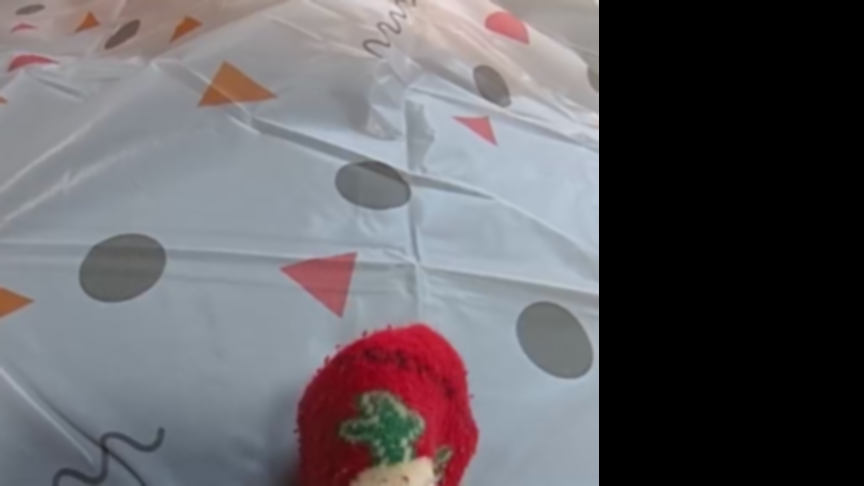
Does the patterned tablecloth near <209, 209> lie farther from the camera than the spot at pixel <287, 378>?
Yes
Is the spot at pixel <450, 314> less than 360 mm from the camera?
Yes
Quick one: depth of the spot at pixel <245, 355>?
150 mm
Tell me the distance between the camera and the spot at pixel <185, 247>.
181 mm
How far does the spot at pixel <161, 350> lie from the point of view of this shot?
150 mm
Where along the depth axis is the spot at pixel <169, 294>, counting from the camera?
166 mm
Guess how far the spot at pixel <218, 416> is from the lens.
135 mm
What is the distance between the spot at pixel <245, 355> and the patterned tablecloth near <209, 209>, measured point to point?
68 mm
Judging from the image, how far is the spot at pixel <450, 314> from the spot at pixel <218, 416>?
84 mm
